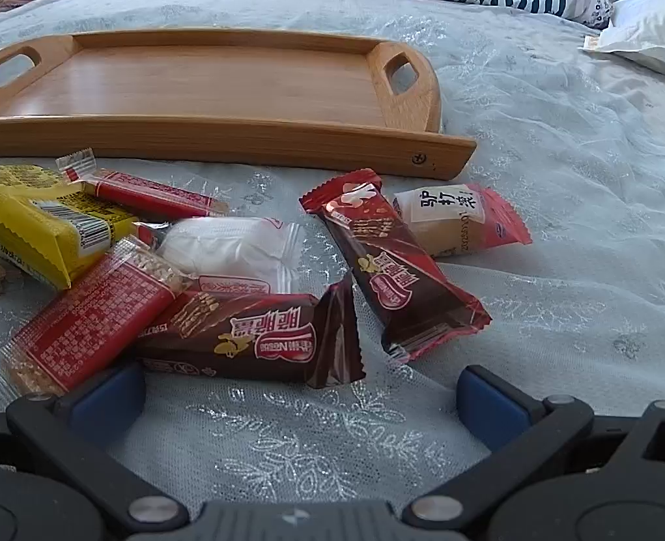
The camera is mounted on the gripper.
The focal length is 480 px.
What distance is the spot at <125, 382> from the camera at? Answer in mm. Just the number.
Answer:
120
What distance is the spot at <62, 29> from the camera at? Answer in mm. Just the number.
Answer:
470
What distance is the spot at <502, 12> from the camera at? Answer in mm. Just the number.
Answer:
1037
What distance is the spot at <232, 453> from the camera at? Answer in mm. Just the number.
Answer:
122
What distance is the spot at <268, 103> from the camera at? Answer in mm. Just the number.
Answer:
316
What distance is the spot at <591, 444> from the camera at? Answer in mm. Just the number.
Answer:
76
